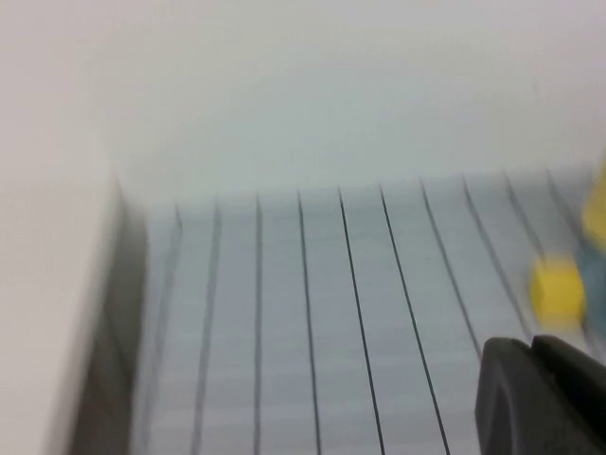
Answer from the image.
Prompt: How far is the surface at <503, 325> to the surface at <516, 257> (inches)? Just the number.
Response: 4.7

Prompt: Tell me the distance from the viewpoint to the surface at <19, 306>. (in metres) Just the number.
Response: 0.613

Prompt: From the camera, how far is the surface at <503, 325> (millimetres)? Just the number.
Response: 611

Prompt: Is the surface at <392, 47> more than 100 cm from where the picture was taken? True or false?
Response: False.

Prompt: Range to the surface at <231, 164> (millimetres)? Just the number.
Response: 718

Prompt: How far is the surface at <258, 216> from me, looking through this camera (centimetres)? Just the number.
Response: 77.9

